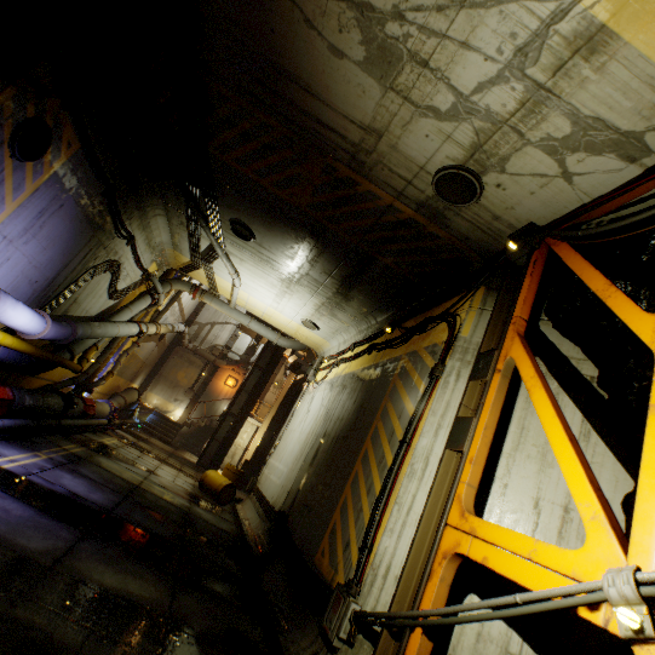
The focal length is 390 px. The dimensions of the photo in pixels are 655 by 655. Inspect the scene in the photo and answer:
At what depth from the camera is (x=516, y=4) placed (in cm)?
385

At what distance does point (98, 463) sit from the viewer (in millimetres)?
10381

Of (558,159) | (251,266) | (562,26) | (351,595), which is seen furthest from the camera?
(251,266)

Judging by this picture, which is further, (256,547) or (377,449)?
(256,547)

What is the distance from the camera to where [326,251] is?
1006cm

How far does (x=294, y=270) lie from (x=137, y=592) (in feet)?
28.4

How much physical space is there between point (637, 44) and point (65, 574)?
8.43 m

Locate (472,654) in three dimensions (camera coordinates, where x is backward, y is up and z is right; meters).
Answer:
(-4.74, -3.78, 1.68)

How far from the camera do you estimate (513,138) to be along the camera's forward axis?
202 inches

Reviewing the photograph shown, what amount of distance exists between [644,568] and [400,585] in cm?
288

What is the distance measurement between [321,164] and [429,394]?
185 inches

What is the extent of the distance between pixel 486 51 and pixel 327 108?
256 cm

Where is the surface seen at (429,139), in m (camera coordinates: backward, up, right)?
(-5.75, 2.87, 1.55)

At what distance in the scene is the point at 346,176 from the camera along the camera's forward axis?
7.26 m

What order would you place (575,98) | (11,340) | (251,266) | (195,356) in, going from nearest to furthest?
1. (575,98)
2. (11,340)
3. (251,266)
4. (195,356)

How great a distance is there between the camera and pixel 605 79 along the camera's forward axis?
13.4 feet

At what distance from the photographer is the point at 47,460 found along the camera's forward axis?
328 inches

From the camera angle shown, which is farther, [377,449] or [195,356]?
[195,356]

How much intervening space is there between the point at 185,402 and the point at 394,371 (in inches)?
886

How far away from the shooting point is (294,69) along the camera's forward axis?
18.8ft

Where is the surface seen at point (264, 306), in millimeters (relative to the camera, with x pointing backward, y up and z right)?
(-16478, 910, -2689)

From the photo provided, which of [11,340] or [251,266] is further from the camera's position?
[251,266]

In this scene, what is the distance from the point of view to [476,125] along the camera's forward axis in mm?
5206
